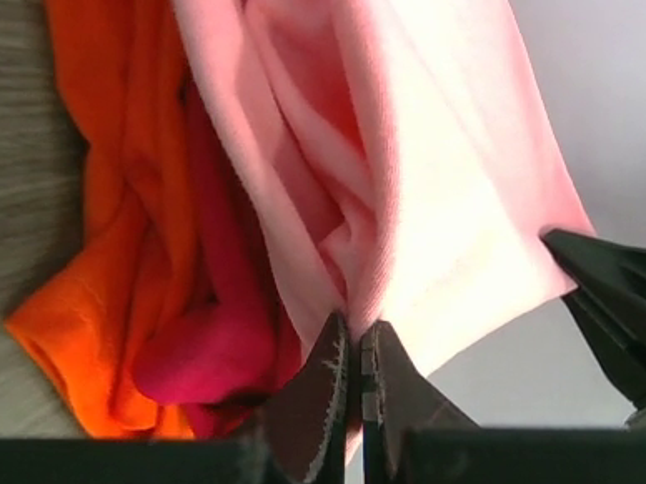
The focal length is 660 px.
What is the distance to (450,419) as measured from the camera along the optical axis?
0.09 meters

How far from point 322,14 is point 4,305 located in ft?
0.31

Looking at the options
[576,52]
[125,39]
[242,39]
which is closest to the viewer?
[242,39]

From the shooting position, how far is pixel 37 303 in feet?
0.50

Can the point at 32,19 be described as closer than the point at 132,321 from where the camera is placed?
Yes

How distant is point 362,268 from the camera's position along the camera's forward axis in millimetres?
138

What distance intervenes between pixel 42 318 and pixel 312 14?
9.0 centimetres

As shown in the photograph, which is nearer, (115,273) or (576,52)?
(115,273)

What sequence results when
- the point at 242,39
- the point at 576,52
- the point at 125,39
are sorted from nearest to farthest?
the point at 242,39 < the point at 125,39 < the point at 576,52

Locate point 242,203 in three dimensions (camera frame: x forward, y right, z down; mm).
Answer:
(165, -20, -9)

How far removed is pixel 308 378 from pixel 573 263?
208 millimetres

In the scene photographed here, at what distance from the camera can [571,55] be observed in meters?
0.35

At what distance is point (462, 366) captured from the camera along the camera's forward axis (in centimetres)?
41.4

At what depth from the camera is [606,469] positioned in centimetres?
3.2

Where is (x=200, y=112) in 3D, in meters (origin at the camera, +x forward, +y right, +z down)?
(0.158, -0.029, -0.031)

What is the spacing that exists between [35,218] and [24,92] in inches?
1.12

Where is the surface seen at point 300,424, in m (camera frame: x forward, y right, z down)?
(0.084, -0.003, 0.023)

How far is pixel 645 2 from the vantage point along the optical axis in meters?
0.33

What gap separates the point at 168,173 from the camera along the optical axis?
16.0cm

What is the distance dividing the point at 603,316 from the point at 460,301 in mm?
137

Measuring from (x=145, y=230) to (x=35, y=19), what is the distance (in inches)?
2.16

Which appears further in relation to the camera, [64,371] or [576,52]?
[576,52]

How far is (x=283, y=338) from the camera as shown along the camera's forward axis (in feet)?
0.54
